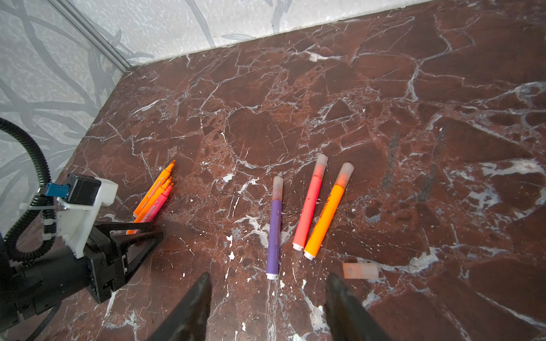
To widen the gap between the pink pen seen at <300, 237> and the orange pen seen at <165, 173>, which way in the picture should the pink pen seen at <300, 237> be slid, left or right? right
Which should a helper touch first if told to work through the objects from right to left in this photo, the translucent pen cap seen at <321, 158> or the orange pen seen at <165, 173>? the translucent pen cap
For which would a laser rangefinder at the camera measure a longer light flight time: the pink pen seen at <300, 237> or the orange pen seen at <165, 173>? the orange pen
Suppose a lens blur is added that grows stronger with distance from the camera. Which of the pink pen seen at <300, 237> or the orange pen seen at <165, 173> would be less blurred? the pink pen
